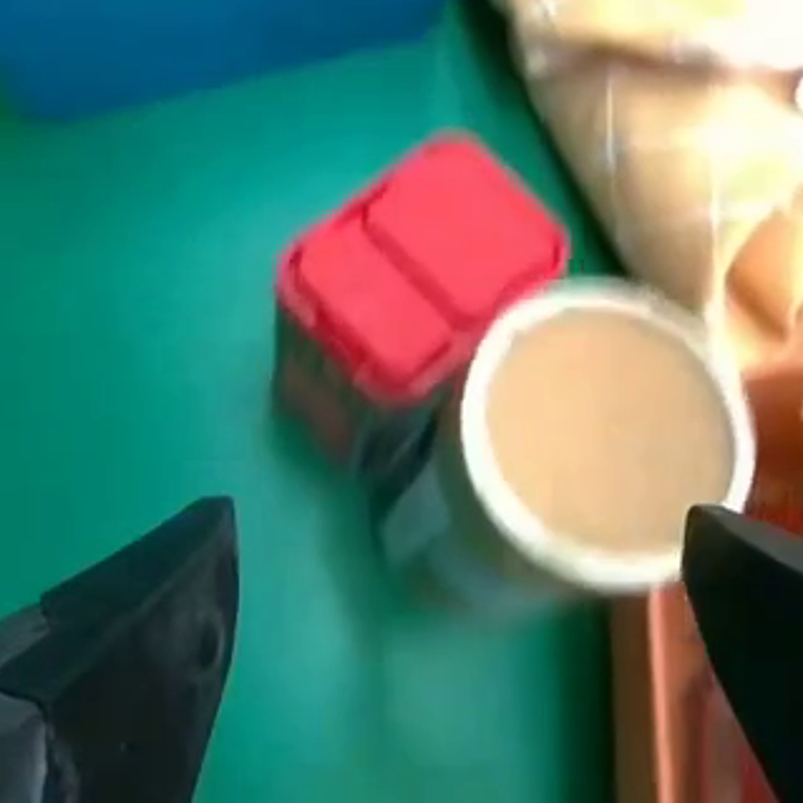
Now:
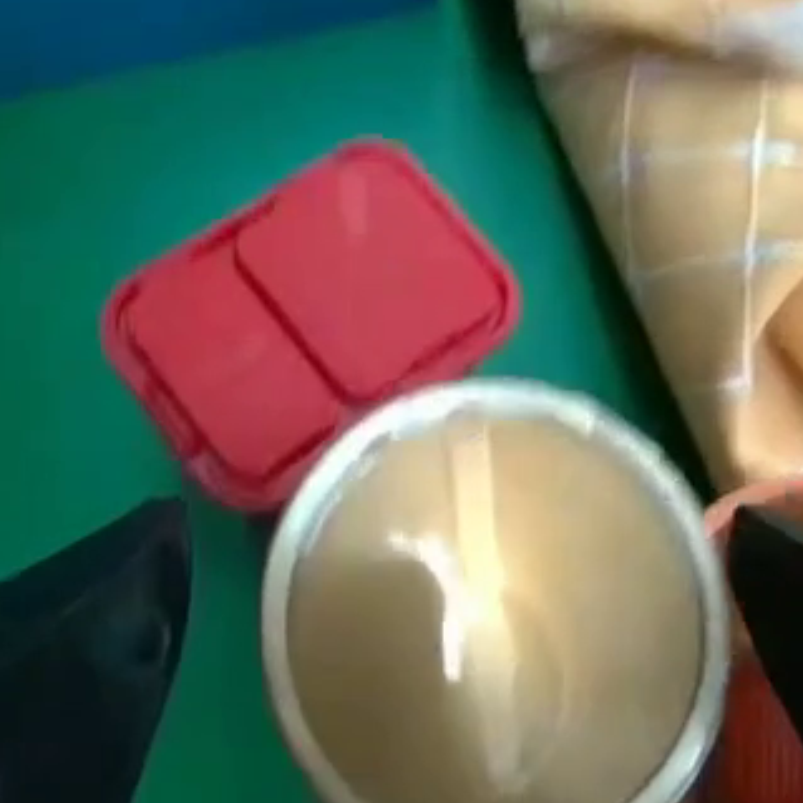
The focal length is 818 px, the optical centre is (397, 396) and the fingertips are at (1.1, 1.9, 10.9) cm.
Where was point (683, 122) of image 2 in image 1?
[651, 115]
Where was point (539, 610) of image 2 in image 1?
[625, 449]
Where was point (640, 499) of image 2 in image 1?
[689, 365]
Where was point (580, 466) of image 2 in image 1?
[646, 346]
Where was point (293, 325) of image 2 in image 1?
[415, 271]
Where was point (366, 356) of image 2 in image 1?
[470, 288]
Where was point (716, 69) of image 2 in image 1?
[671, 75]
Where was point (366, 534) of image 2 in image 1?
[509, 393]
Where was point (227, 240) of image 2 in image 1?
[359, 213]
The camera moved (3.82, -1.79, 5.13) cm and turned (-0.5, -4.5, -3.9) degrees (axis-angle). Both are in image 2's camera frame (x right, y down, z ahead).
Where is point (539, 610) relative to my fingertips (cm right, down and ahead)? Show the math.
Same point in image 1: (625, 449)
Lens distortion: small
Without the rotation = (625, 449) rotated by (0.5, 4.5, 3.9) degrees = (692, 461)
Disparity in x = 692 - 539 = 153 px
Pixels from centre = 692 - 397 = 295 px
Depth = (focal length * move right - pixels from centre * move ahead) / disparity = (818 * 3.82 - 295 * 5.13) / 153 = (3124.76 - 1513.35) / 153 = 1611.41 / 153 = 10.5 cm
Right of the camera = (x - centre x) * depth / focal length = (539 - 397) * 10.5 / 818 = 1.8 cm
Down from the camera = (y - centre y) * depth / focal length = (610 - 396) * 10.5 / 818 = 2.7 cm
From the fingertips = (right, down, depth) - fingertips = (1.8, 2.7, 10.5) - (1.1, 1.9, 10.9) = (0.7, 0.8, -0.4) cm
If I closed now, would that point be between the fingertips? yes
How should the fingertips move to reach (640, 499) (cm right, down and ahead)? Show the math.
Same point in image 1: (689, 365)
Lens distortion: small
Without the rotation = (689, 365) rotated by (0.5, 4.5, 3.9) degrees = (765, 380)
Disparity in x = 765 - 640 = 125 px
Pixels from centre = 765 - 397 = 368 px
Depth = (focal length * move right - pixels from centre * move ahead) / disparity = (818 * 3.82 - 368 * 5.13) / 125 = (3124.76 - 1887.84) / 125 = 1236.92 / 125 = 9.9 cm
Right of the camera = (x - centre x) * depth / focal length = (640 - 397) * 9.9 / 818 = 2.9 cm
Down from the camera = (y - centre y) * depth / focal length = (499 - 396) * 9.9 / 818 = 1.2 cm
From the fingertips = (right, down, depth) - fingertips = (2.9, 1.2, 9.9) - (1.1, 1.9, 10.9) = (1.8, -0.7, -1.0) cm
If I closed now, would that point be between the fingertips? yes
